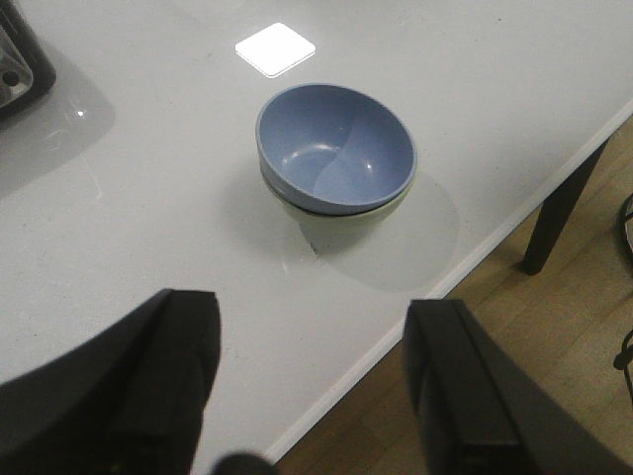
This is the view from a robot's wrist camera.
Is the point at [397, 16] farther from the camera than the point at [446, 210], or is it the other way around? Answer in a sentence. Between the point at [397, 16] and the point at [446, 210], the object deeper in the scene is the point at [397, 16].
Is the point at [316, 331] farther from the camera than the point at [379, 23], or is it the other way around? Answer in a sentence. Between the point at [316, 331] and the point at [379, 23], the object deeper in the scene is the point at [379, 23].
Is the point at [449, 46] farther from the camera than the point at [19, 201], or is it the other way around? Answer in a sentence. Between the point at [449, 46] and the point at [19, 201], the object deeper in the scene is the point at [449, 46].
